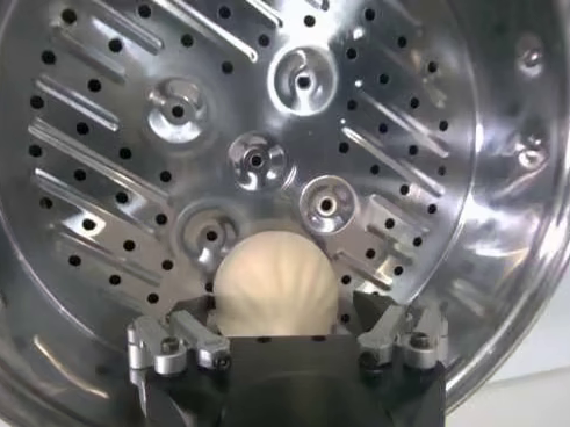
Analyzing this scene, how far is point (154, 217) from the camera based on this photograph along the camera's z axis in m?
0.220

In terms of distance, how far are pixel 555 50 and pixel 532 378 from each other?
0.462m

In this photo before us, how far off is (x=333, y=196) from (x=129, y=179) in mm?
119

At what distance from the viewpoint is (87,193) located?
209mm

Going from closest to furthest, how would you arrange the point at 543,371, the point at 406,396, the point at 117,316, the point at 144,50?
the point at 406,396, the point at 144,50, the point at 117,316, the point at 543,371

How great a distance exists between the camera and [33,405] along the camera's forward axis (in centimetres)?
15.4

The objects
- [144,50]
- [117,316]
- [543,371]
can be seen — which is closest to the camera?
[144,50]

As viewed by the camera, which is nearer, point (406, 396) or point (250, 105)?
point (406, 396)

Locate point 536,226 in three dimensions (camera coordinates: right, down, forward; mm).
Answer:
(128, 7, 198)

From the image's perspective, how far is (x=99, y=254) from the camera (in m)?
0.218

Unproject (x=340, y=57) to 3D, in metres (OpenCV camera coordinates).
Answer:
(0.031, -0.088, 0.219)

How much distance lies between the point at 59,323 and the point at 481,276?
9.41 inches

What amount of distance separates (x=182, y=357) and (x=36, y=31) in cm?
17.1

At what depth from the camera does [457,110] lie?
0.240 m

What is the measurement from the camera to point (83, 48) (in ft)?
0.631

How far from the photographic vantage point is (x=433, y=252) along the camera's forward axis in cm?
25.5

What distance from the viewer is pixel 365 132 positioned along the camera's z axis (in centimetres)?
23.2

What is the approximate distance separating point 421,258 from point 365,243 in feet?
0.135

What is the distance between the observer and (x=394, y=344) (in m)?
0.156

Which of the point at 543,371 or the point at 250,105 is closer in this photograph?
the point at 250,105

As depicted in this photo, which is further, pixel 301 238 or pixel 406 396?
pixel 301 238

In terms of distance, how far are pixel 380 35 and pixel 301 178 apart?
92mm

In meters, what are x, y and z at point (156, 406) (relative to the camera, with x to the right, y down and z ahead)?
(-0.043, 0.064, 0.126)
